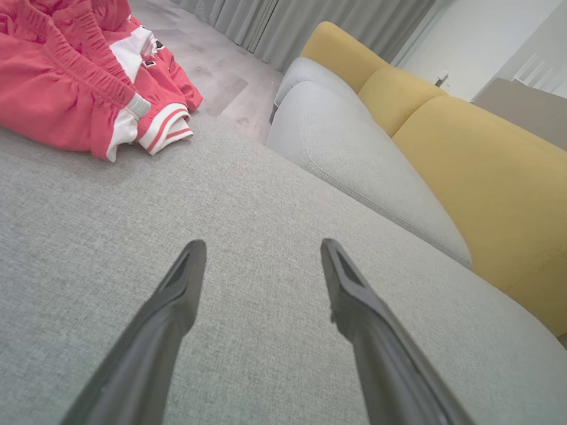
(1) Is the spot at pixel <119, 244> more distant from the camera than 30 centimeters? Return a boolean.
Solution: False
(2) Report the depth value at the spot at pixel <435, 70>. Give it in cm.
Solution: About 238.2 centimeters.
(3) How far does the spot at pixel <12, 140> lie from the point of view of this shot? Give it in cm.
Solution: About 18.1 centimeters.
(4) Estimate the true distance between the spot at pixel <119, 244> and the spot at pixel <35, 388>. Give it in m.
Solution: About 0.084 meters.
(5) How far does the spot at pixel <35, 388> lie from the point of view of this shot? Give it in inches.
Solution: About 4.2 inches.
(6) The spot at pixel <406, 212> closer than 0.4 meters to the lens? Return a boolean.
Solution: False
